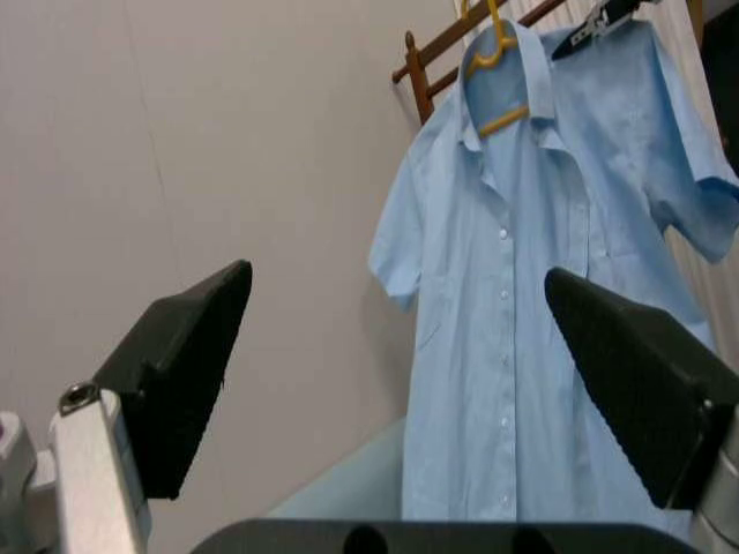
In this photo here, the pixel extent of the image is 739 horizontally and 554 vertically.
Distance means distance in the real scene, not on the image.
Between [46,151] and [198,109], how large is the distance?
0.26 meters

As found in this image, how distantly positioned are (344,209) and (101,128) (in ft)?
1.65

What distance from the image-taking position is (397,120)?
3.601 feet

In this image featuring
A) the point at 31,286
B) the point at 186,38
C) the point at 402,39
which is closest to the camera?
the point at 31,286

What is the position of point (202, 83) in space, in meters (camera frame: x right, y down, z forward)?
(-0.340, -0.304, 0.773)

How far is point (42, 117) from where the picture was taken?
60.5 centimetres

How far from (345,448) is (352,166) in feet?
1.70

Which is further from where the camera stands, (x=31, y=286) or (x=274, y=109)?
(x=274, y=109)

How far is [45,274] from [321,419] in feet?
1.65

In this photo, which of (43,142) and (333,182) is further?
(333,182)

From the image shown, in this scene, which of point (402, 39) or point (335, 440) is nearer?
point (335, 440)

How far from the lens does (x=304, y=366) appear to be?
783 mm

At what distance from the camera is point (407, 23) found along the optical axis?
1196 mm

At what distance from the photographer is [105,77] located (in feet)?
2.19

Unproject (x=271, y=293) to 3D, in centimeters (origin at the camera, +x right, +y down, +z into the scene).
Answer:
(-19.6, 2.3, 77.6)

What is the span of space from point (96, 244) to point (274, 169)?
0.36 m

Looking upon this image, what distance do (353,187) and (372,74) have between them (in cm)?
28.6

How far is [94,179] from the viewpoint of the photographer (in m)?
0.63

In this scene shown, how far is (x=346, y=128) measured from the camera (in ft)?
3.22

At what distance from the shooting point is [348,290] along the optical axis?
2.927 ft

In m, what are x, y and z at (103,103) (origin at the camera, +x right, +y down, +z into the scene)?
(-0.468, -0.234, 0.660)

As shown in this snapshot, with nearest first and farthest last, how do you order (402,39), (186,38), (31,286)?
(31,286)
(186,38)
(402,39)

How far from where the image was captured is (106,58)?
2.213 feet
